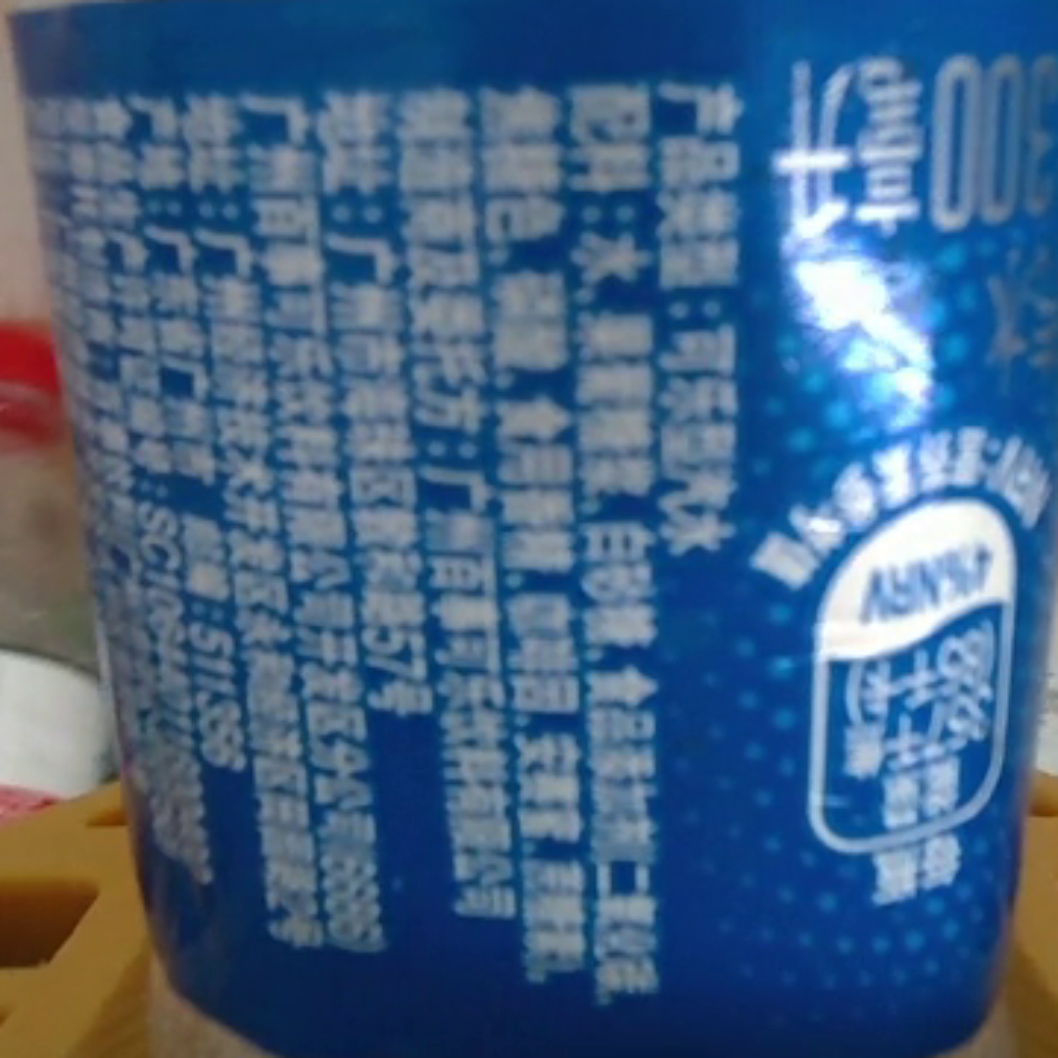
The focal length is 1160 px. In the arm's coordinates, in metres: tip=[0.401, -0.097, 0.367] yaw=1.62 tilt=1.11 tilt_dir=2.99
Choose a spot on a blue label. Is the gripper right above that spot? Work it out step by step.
Blue label: pixel (577, 357)
Going straight down, the gripper lands at: (578, 810)
Gap right in the picture ≈ -0.022 m
Gap up in the picture ≈ 0.002 m
Picture right, in the arm's axes = (cos(yaw), sin(yaw)) = (cos(1.62), sin(1.62)) = (-0.049, 0.999)
Picture up, in the arm's axes = (-sin(yaw), cos(yaw)) = (-0.999, -0.049)
Move = gap right × picture right + gap up × picture up = -0.022 × (-0.049, 0.999) + 0.002 × (-0.999, -0.049) = (-0.001, -0.022) m
Target = tip + move = (0.401, -0.097) + (-0.001, -0.022) = (0.400, -0.119) m
Length of the move = √((-0.001)² + (-0.022)²) = 0.022 m
Lined up (within 0.02 m)? 0.022 ≥ 0.02, so no
